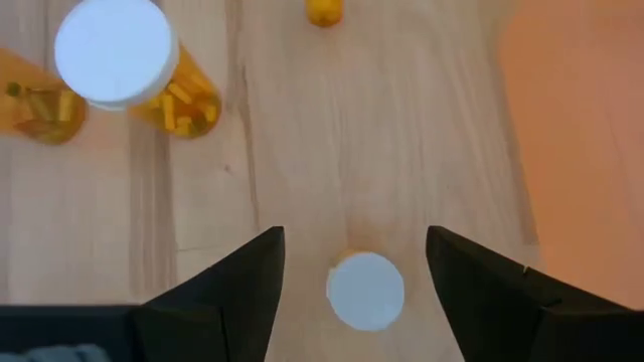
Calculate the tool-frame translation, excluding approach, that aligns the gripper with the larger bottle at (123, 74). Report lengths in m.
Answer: Approximately 0.086 meters to the left and 0.051 meters up.
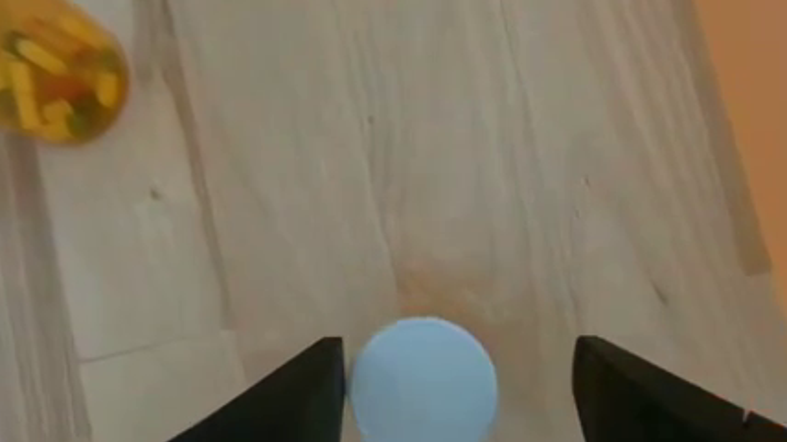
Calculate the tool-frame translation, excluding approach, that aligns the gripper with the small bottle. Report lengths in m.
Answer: Approximately 0.006 meters to the left and 0.005 meters down.
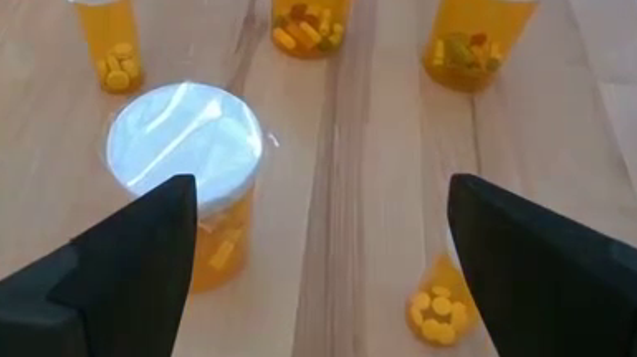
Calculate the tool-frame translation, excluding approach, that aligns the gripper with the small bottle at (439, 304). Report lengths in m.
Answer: Approximately 0.046 meters to the right and 0.073 meters down.
